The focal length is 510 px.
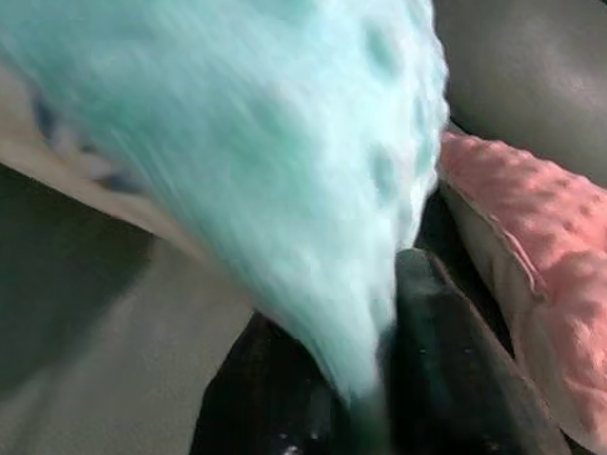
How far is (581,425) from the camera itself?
19.2cm

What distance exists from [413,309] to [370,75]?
0.04 meters

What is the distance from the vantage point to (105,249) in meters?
0.17

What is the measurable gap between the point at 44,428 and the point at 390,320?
13.6 centimetres

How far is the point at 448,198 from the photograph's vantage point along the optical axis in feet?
1.18

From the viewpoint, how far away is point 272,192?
60mm

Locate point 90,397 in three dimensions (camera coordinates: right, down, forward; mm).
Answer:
(-68, 54, 158)

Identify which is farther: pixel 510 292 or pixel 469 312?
pixel 510 292

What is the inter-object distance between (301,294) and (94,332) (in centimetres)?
12.3

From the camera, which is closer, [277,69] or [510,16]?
[277,69]

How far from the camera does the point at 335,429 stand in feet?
0.21

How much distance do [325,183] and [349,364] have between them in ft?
0.08

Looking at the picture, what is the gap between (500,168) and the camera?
13.05 inches

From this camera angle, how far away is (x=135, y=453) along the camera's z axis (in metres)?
0.16

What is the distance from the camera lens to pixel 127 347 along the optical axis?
0.538 ft

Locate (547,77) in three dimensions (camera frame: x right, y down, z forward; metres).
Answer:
(0.305, -0.187, 0.617)

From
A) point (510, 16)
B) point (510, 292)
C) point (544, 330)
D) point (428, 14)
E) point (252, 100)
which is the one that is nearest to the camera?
point (252, 100)

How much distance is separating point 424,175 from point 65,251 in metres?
0.12

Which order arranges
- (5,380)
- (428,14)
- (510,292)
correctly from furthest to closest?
(510,292)
(5,380)
(428,14)

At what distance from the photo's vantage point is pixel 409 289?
0.07 meters

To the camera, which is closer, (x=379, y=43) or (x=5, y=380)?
(x=379, y=43)

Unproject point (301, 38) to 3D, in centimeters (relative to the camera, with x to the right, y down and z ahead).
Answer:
(0.0, -2.5, 6.6)

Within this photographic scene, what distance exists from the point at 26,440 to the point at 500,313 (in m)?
0.24
